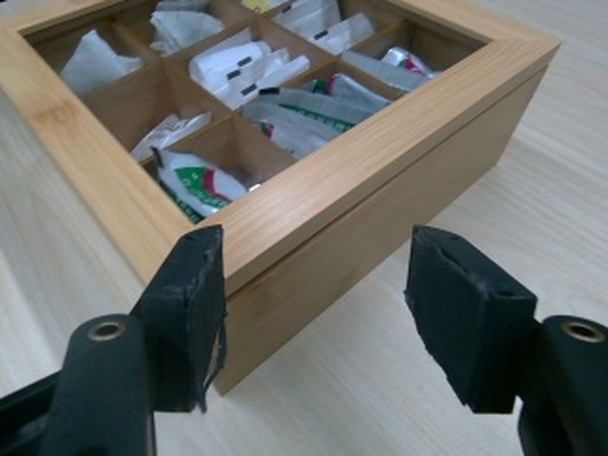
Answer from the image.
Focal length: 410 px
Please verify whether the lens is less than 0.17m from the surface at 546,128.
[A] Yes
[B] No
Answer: B
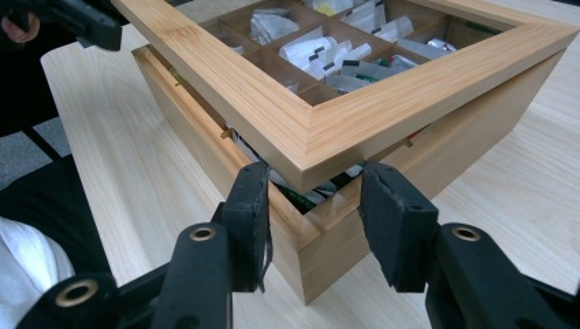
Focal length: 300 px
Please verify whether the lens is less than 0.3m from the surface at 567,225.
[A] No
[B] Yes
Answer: B
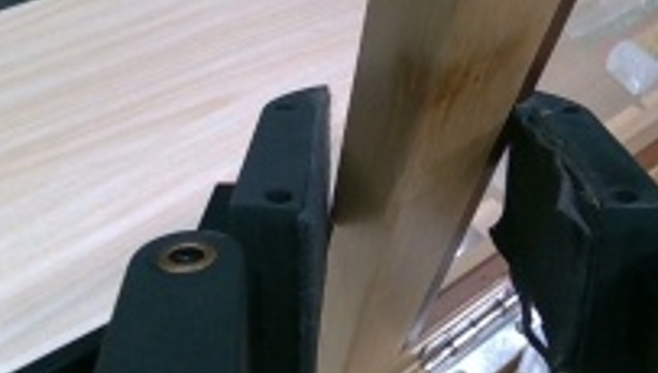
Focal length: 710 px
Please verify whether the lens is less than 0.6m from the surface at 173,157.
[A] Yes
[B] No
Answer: A
